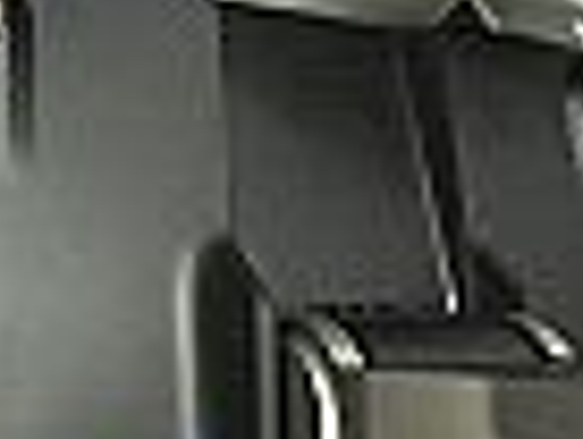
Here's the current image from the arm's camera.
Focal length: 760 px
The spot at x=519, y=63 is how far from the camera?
65.4 cm
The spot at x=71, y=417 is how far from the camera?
40.8 cm
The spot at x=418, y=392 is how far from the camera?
34.6 cm
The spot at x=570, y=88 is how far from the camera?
67.1 cm
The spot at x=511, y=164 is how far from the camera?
61.6 cm
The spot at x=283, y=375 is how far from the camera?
42.6 cm
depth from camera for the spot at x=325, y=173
57.3 cm
